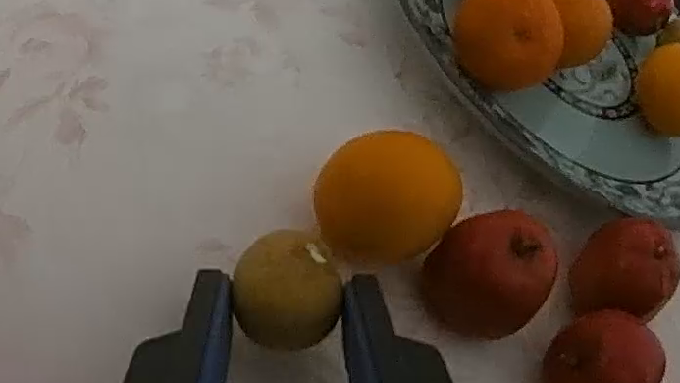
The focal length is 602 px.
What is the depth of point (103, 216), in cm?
14.0
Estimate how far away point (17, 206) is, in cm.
13.5
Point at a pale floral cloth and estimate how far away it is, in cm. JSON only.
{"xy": [70, 16], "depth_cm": 17.4}
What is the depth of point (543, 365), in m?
0.13
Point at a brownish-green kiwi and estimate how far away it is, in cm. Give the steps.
Position in the image: (287, 290)
Endpoints: (284, 230), (290, 350)
Apparent size = sqrt((290 - 284)**2 + (350 - 230)**2) = 120 px
Physical size ~ 2.4 cm
Distance from the camera = focal length * physical size / apparent size = 602 * 2.4 / 120 = 12.0 cm
